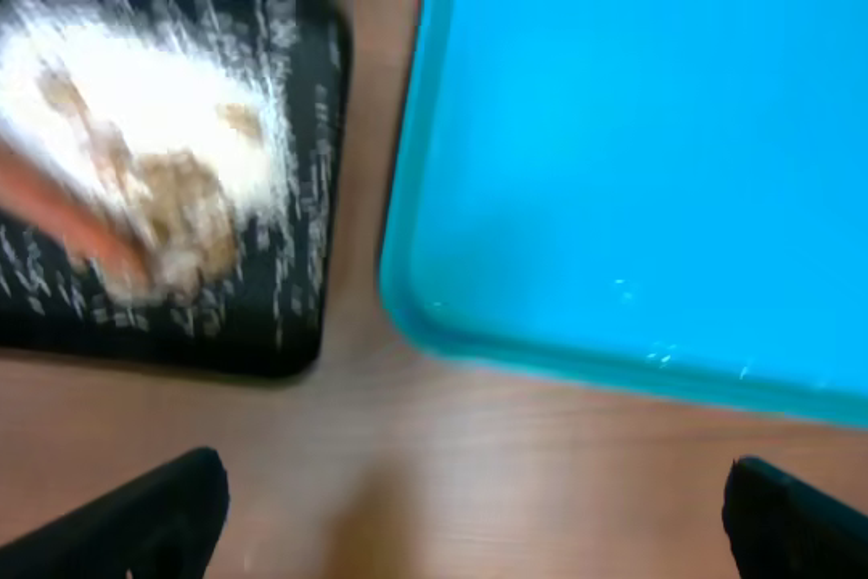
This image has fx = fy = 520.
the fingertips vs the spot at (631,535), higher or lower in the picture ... higher
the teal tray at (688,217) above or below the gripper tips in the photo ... above
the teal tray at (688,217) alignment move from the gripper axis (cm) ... right: 12.0 / down: 2.0
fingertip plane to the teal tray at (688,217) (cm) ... 21.2
